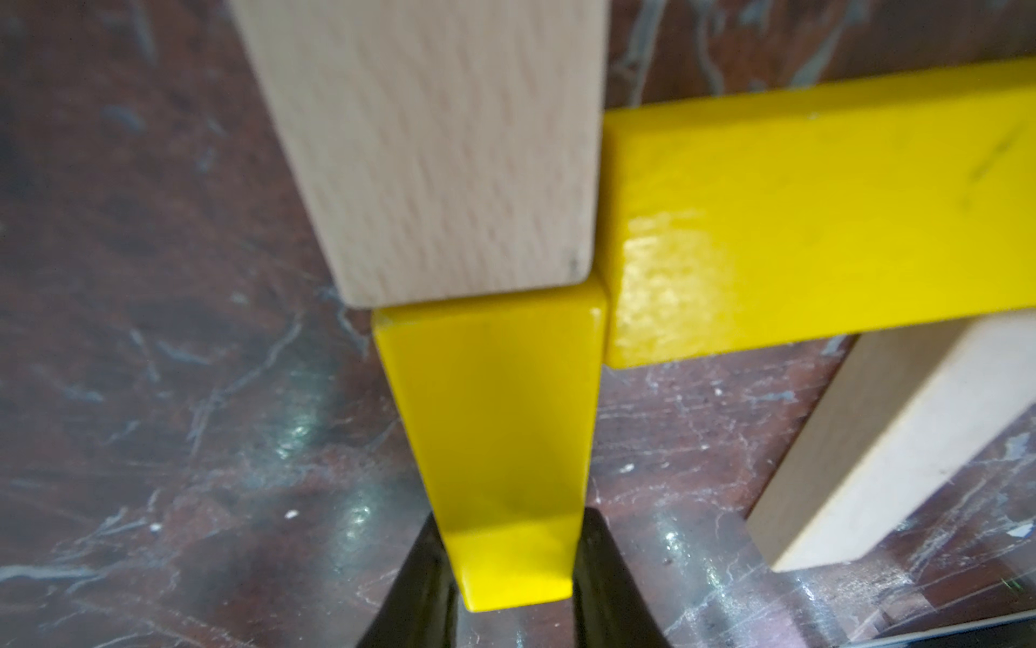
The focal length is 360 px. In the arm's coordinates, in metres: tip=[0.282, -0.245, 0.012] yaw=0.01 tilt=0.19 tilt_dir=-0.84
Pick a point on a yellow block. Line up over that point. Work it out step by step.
Yellow block: at (800, 214)
Spot straight below the gripper: (516, 527)
Offset right in the picture ~ 0.031 m
Offset up in the picture ~ 0.082 m
Picture right, in the arm's axes = (cos(yaw), sin(yaw)) = (cos(0.01), sin(0.01)) = (1.000, 0.010)
Picture up, in the arm's axes = (-sin(yaw), cos(yaw)) = (-0.010, 1.000)
Move = offset right * picture right + offset up * picture up = 0.031 * (1.000, 0.010) + 0.082 * (-0.010, 1.000) = (0.030, 0.082) m
Target = tip + move = (0.282, -0.245) + (0.030, 0.082) = (0.312, -0.163) m
Distance to move = sqrt(0.030**2 + 0.082**2) = 0.087 m
Lined up before moving (within 0.02 m)? 0.087 >= 0.02, so no
